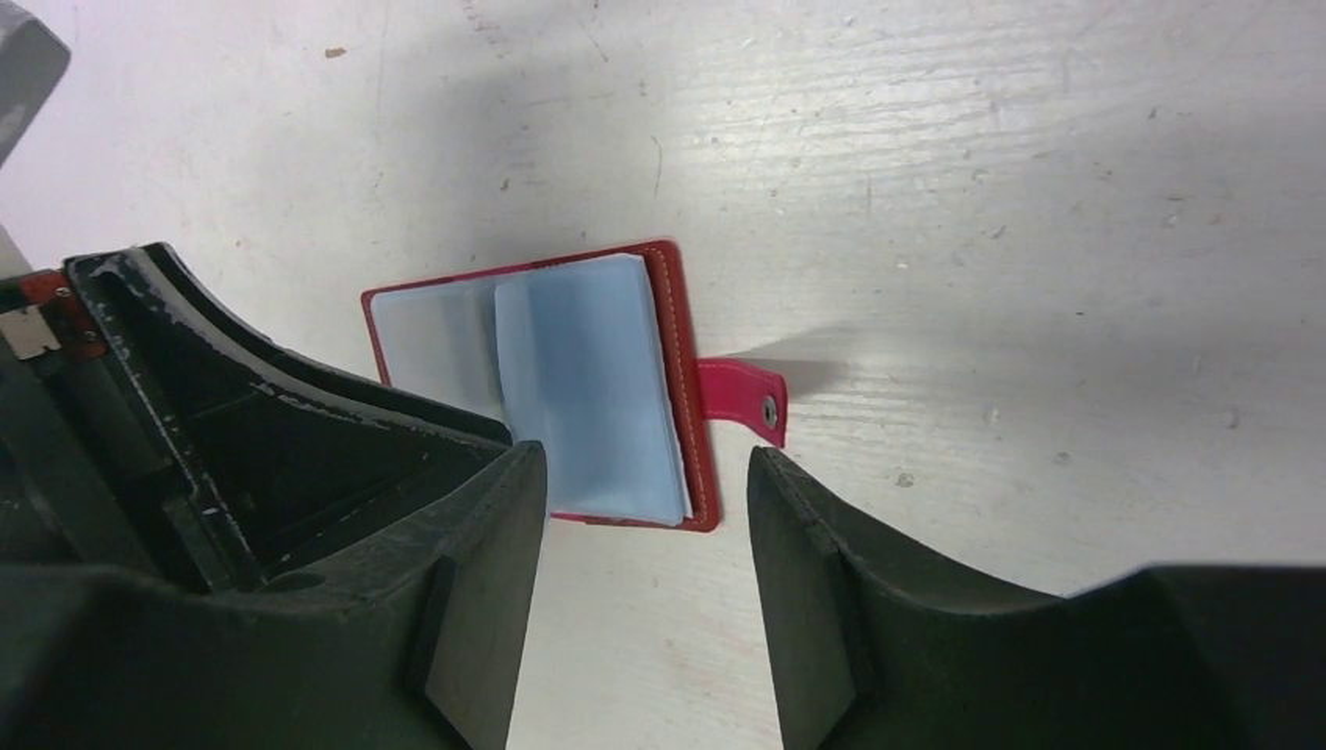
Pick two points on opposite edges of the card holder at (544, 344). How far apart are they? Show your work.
Real size ≈ 10.2 cm
Edges: (559, 259), (604, 522)
Size in the image = √((604 − 559)² + (522 − 259)²) = 267 px
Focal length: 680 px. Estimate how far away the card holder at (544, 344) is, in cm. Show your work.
Distance from the camera = focal length × real size / size in the image = 680 × 10.2 / 267 = 26.0 cm
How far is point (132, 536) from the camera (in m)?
0.146
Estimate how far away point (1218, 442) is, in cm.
16.8
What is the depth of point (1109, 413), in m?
0.178
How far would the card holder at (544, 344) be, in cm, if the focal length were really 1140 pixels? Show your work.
Distance from the camera = focal length × real size / size in the image = 1140 × 10.2 / 267 = 43.6 cm
